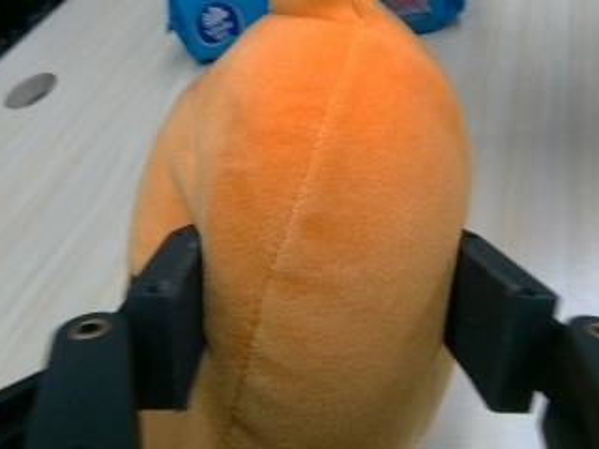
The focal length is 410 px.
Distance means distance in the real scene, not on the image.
Give an estimate of the distance between the point at (57,292) and the point at (276,167). 7.8 inches
Range to the point at (109,257)? 9.0 inches
Let me know the depth of the point at (465,96). 9.7 inches
Estimate the camera's range to the point at (161,109). 11.7 inches
Which one is more distant from the lens: the point at (382,362) or the point at (206,36)? The point at (206,36)
